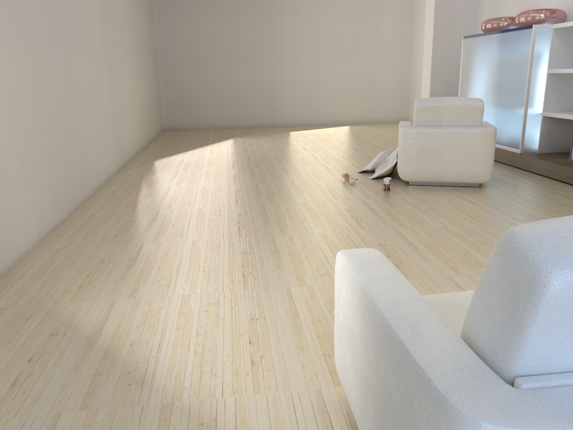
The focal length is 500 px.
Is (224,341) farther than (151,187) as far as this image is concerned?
No

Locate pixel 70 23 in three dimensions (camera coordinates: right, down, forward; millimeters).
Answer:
(-1945, -1728, 4475)

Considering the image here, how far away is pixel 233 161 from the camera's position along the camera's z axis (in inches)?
260

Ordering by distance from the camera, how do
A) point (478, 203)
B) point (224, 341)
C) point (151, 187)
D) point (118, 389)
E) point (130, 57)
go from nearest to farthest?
point (118, 389) → point (224, 341) → point (478, 203) → point (151, 187) → point (130, 57)

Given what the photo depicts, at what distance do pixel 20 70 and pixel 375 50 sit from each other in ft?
28.5

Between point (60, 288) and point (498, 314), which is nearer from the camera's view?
point (498, 314)

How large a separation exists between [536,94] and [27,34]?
5061 millimetres

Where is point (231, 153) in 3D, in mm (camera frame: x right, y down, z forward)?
(-798, -896, 7260)

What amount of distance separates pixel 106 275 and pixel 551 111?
512 centimetres

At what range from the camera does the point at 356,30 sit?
1059 centimetres

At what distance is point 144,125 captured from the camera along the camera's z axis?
8192 mm

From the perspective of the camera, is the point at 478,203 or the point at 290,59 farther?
the point at 290,59

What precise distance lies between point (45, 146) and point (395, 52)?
8.78 m

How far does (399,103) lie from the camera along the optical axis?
437 inches

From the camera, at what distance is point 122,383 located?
6.09 feet

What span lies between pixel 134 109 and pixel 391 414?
700 centimetres

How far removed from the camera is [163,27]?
398 inches

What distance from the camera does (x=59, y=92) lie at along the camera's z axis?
4057 mm

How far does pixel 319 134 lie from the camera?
9.31 meters

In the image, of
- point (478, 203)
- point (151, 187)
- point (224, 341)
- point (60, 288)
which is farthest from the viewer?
point (151, 187)

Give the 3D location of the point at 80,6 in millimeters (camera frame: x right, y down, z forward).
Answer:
(-1999, -2020, 4823)

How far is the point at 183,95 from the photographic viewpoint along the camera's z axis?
10514mm

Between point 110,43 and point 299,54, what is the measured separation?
5.33 metres
